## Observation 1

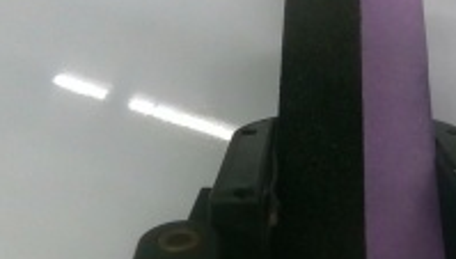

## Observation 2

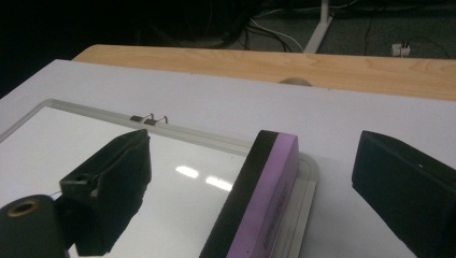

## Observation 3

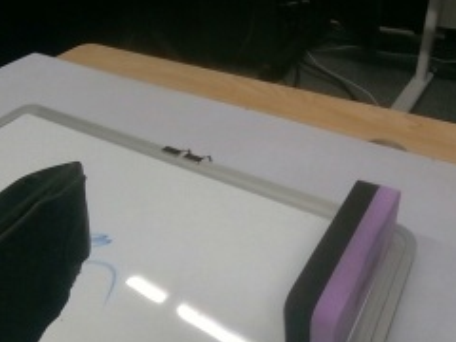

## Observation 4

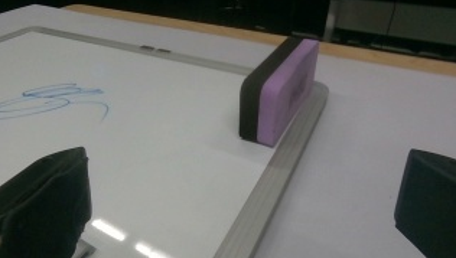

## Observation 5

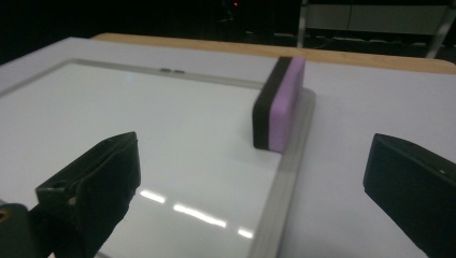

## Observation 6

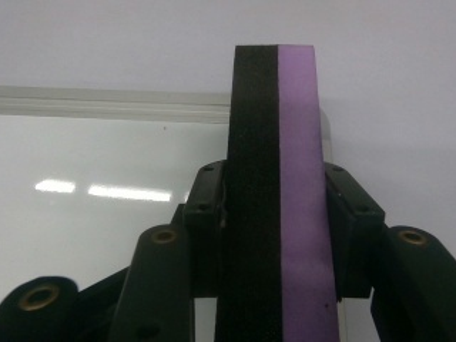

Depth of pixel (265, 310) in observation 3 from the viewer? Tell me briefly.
Roughly 10.2 in from the viewpoint.
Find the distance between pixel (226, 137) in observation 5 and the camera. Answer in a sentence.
Pixel (226, 137) in observation 5 sits about 9.5 in away.
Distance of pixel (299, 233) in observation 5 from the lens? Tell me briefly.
Estimated at 6.6 in.
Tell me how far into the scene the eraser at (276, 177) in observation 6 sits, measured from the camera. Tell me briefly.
3.2 in or so.
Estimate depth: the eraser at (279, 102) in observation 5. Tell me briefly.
Close to 7.6 in.
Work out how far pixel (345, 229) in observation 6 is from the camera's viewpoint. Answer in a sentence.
I'd say 2.8 in.
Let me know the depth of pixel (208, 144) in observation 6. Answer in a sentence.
That's 5.9 in.
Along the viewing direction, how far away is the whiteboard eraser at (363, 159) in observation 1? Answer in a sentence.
I'd estimate 3.2 in.
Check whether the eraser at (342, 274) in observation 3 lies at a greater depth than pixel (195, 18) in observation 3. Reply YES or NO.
NO
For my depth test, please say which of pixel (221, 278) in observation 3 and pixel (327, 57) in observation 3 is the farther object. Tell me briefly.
Pixel (327, 57) in observation 3, I'd say.
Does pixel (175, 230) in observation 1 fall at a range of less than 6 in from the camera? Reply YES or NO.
YES
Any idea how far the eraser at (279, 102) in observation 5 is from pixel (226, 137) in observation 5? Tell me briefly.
Straight line: 2.9 in.
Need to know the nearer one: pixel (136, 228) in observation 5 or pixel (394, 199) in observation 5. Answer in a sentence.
Pixel (394, 199) in observation 5 is closer.
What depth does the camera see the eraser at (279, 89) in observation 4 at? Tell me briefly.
Maybe 8.5 in.
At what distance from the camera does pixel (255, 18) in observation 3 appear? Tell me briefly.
Roughly 62.4 in.
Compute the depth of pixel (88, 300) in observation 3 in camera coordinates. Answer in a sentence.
It's roughly 11.0 in from the lens.
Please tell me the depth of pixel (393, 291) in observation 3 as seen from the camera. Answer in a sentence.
Pixel (393, 291) in observation 3 sits about 10.1 in away.
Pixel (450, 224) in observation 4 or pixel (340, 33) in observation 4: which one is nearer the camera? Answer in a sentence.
I'd say pixel (450, 224) in observation 4.
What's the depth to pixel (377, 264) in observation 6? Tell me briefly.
Looks like 2.7 in.
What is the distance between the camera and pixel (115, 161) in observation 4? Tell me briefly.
8.9 in from the camera.
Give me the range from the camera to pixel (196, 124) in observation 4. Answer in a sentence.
That's 10.5 in.
